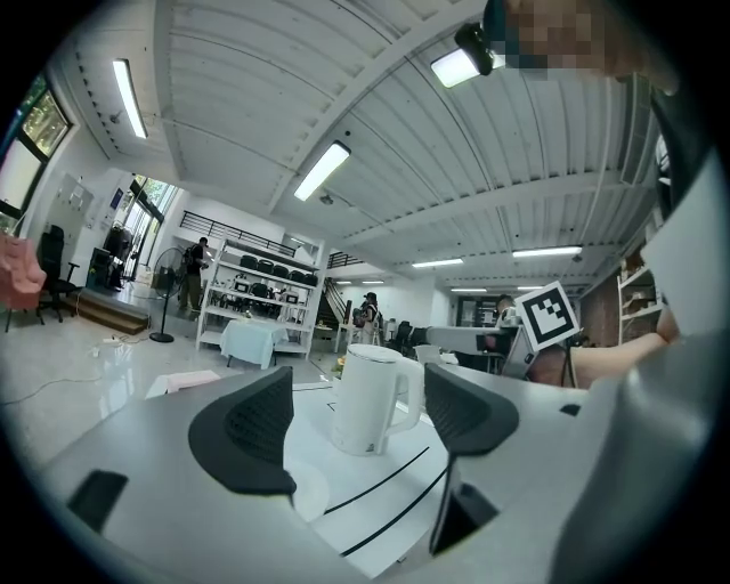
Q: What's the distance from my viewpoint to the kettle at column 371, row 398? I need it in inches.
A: Depth: 12.0 inches.
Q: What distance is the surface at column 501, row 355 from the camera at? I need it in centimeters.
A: About 16.2 centimeters from the camera.
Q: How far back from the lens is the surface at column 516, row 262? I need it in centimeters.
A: Estimated at 321.5 centimeters.
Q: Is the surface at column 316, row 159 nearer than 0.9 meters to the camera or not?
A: No.
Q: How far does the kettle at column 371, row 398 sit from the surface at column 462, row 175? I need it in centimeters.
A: Looks like 237.2 centimeters.
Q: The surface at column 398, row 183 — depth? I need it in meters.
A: The surface at column 398, row 183 sits about 2.069 meters away.
